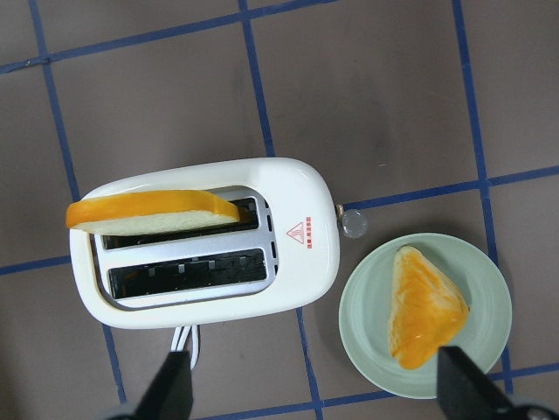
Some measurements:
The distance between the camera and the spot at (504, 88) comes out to 47 cm.
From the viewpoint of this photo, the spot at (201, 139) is 48 cm away.
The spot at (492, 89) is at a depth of 47 cm.
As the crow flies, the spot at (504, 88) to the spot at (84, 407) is 66 cm.
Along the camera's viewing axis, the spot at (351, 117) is 48 cm out.
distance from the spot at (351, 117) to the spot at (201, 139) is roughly 18 cm
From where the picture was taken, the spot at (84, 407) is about 53 cm away.
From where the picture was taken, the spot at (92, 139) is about 49 cm away.
